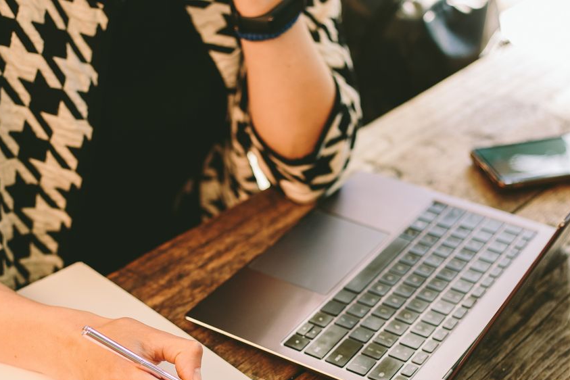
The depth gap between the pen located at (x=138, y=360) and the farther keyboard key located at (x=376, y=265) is 17.2 cm.
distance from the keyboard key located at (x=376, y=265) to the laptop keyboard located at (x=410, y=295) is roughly 5.2 cm
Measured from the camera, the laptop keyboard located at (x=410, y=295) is 79.4 cm away.
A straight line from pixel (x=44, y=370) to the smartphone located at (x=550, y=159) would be 57.9 cm long.
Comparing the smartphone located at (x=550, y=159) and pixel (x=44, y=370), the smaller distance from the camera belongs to pixel (x=44, y=370).
